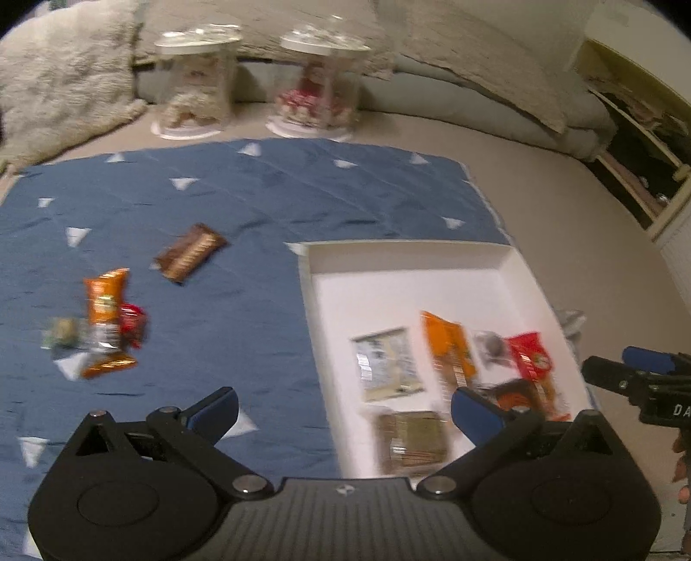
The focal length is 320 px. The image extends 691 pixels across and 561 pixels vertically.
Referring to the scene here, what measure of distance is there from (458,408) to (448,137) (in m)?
0.886

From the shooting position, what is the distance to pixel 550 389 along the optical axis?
1.121ft

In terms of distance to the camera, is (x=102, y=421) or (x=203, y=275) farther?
(x=203, y=275)

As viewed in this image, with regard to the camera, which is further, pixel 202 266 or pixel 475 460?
pixel 202 266

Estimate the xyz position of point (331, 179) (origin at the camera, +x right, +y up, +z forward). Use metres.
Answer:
(-0.021, 0.225, 0.497)

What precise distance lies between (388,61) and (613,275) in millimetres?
841

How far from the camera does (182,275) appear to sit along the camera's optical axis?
0.348 meters

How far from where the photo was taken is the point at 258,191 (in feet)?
1.470

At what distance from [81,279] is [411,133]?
794mm

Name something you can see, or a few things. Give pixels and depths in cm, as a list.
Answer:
- mat (302, 189): 47.0 cm
- white tray (403, 291): 40.5 cm
- brown bar (189, 252): 36.2 cm
- orange packet (103, 310): 27.3 cm

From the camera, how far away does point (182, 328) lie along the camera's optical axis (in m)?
0.319

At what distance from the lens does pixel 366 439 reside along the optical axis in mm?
295

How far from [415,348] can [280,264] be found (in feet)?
0.630

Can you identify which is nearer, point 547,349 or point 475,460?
point 475,460

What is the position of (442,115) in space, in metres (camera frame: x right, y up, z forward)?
(0.303, 0.623, 0.825)

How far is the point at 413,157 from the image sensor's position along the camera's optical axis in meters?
0.602

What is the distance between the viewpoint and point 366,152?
56.7cm

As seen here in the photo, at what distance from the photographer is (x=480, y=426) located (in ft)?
0.359
